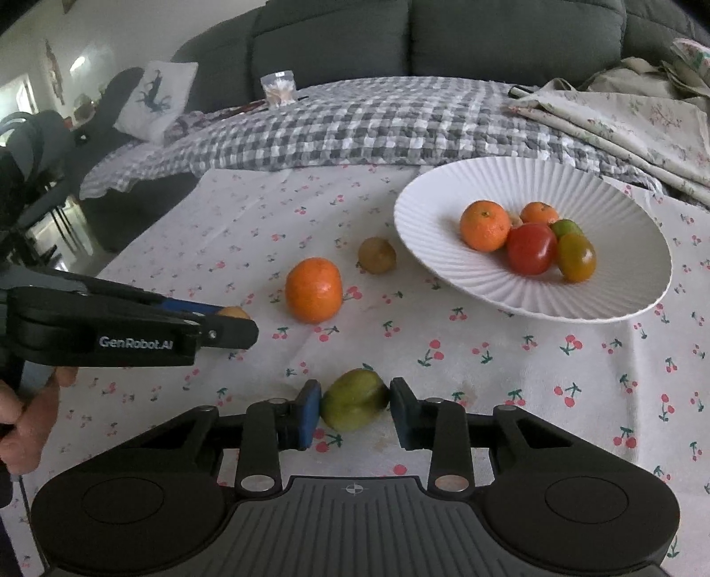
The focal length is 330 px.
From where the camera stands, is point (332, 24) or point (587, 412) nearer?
point (587, 412)

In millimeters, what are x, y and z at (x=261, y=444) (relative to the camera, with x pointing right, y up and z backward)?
(-22, -32, -71)

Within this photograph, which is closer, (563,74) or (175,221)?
(175,221)

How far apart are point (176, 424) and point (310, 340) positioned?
13.9 centimetres

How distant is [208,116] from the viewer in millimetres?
890

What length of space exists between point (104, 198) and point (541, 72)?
1.295 metres

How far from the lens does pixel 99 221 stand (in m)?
1.024

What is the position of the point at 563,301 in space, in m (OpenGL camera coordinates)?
(0.118, 0.003, -0.163)

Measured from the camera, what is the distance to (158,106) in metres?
0.978

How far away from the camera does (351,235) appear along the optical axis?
0.286 metres

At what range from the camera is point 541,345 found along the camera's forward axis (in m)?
0.173

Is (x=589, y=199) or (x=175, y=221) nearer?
(x=589, y=199)

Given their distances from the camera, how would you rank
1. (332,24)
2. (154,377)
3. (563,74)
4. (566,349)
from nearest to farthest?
(566,349) < (154,377) < (563,74) < (332,24)

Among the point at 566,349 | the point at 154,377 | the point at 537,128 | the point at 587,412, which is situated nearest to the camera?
the point at 587,412

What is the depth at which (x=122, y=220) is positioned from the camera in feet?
2.816

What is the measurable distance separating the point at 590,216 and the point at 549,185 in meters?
0.051

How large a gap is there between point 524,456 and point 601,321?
4.40 inches

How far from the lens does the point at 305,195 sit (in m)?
0.370

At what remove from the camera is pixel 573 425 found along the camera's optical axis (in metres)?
0.134

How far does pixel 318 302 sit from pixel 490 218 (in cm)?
12.7

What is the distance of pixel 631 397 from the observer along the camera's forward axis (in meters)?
0.132

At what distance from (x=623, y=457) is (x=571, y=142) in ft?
1.138

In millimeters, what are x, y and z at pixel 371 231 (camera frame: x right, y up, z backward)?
(13, 66, -285)
